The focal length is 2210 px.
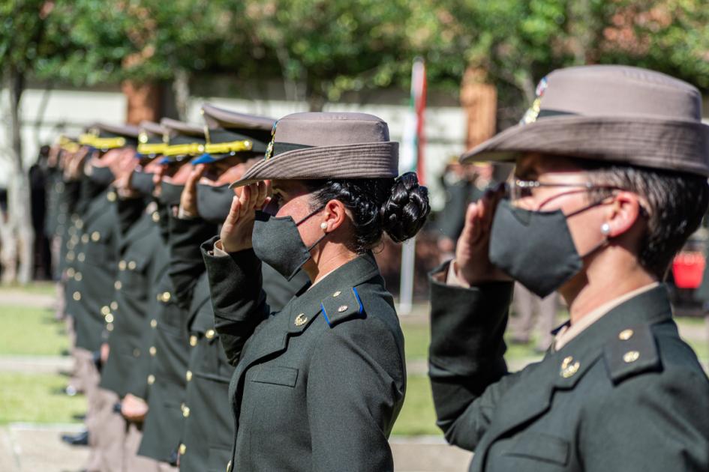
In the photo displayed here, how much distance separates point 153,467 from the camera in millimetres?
10375

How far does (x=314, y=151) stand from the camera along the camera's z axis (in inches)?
234

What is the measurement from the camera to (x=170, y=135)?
1075 cm

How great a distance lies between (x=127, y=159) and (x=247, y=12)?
19549 millimetres

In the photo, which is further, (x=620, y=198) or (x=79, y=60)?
(x=79, y=60)

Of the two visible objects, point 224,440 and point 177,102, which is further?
point 177,102

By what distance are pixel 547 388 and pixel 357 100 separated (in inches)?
1407

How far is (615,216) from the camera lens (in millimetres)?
4355

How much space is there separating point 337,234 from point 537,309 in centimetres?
2313

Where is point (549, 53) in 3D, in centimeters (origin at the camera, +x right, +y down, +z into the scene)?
(302, -283, 3431)

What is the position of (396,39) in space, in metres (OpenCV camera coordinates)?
(0.69, -3.23, 36.31)

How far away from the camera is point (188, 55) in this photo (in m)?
36.1

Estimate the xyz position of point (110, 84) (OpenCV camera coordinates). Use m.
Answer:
(-4.38, -2.73, 39.78)

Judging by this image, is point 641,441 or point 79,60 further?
point 79,60

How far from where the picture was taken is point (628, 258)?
4402 millimetres

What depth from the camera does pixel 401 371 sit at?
18.9 ft

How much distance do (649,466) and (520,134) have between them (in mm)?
884

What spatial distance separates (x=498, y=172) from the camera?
103 feet

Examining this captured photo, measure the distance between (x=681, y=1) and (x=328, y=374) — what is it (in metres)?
25.5

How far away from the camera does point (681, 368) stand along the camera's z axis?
4.09m

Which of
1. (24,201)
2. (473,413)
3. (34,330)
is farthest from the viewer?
(24,201)

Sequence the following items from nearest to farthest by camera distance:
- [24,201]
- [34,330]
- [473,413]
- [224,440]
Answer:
[473,413] → [224,440] → [34,330] → [24,201]

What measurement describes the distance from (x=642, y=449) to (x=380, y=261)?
31.4m
